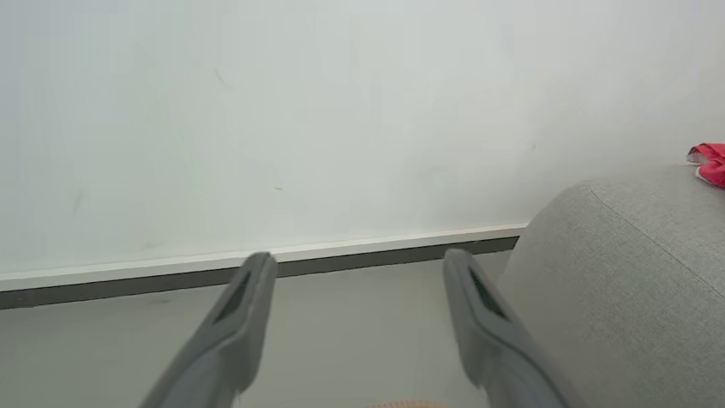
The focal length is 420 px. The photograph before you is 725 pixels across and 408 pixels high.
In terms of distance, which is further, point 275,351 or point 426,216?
point 426,216

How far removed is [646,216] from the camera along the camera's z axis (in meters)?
0.485

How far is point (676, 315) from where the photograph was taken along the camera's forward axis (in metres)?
0.416

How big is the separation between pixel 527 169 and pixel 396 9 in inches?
16.73

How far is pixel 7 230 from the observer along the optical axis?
1.878 ft

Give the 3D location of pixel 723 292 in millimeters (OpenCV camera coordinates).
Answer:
(353, 86, 400)

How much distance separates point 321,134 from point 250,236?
0.218 m

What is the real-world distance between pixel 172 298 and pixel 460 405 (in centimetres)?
50.5

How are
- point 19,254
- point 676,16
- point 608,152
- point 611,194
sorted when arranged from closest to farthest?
point 611,194 → point 19,254 → point 676,16 → point 608,152

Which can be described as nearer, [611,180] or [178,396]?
[178,396]

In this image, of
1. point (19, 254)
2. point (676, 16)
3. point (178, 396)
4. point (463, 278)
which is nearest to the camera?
point (178, 396)

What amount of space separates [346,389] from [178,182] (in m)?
0.400

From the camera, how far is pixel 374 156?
70.4 centimetres

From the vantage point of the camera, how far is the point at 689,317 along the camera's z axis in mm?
407

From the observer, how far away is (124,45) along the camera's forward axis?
0.500 meters

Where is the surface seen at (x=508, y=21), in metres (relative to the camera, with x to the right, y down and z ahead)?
(0.219, -0.272, 0.643)

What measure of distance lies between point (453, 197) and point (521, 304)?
270 millimetres

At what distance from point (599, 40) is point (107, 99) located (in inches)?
29.78

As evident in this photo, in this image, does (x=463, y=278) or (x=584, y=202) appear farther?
(x=584, y=202)

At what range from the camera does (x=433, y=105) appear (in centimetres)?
68.4

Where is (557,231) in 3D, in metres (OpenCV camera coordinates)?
(0.258, 0.036, 0.556)

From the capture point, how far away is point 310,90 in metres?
0.607

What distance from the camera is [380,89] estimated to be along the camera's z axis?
2.103 feet
